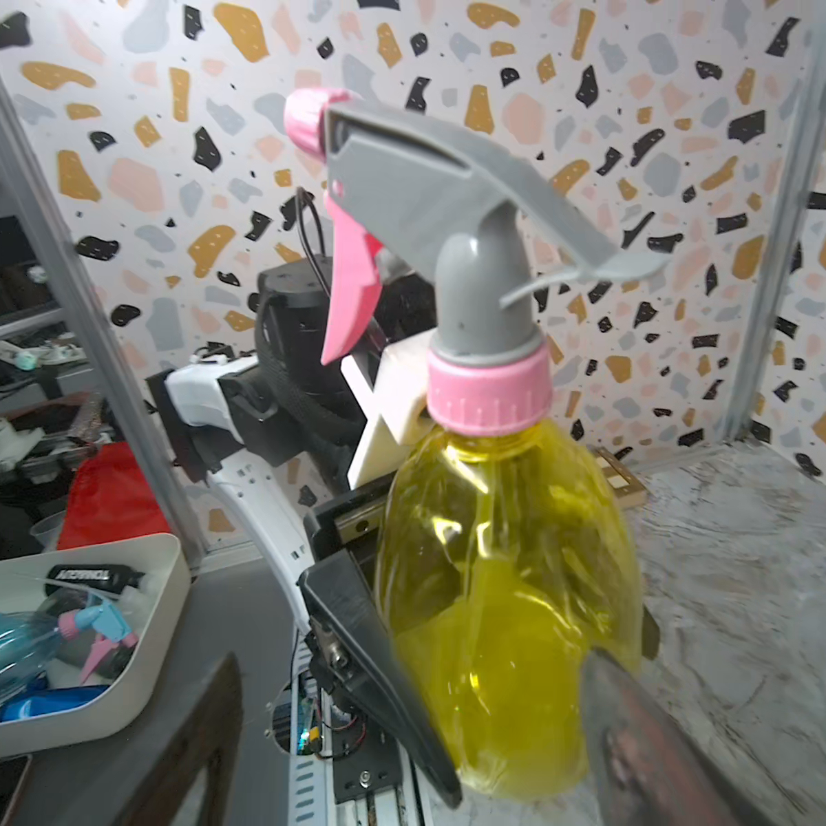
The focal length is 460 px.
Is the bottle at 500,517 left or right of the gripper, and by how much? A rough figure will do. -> right 2 centimeters
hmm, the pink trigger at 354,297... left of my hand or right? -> left
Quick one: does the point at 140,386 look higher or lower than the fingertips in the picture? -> higher
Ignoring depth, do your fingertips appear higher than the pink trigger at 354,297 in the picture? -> no
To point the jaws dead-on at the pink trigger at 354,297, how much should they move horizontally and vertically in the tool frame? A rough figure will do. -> left 2 centimeters, up 5 centimeters
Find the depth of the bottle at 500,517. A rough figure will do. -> 12 centimeters
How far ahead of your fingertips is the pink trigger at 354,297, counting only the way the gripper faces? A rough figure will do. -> 7 centimeters
